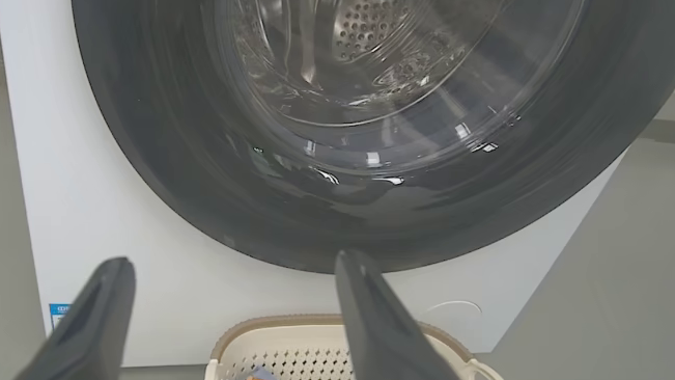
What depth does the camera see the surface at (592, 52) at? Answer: 457 mm or so.
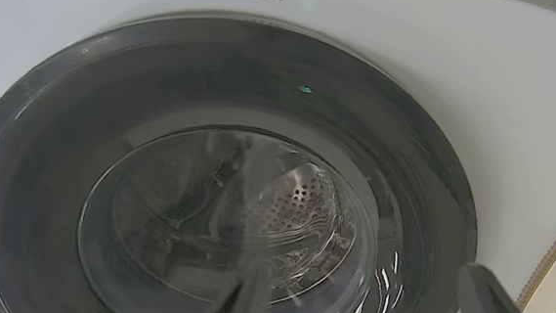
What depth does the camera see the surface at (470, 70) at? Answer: 406 mm or so.
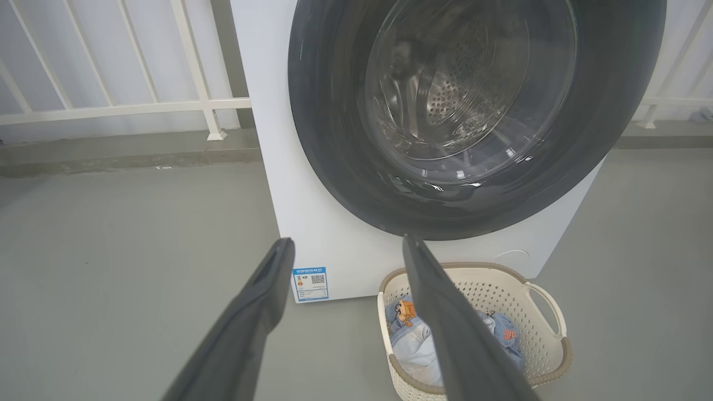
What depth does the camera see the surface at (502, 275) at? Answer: 534 mm or so.
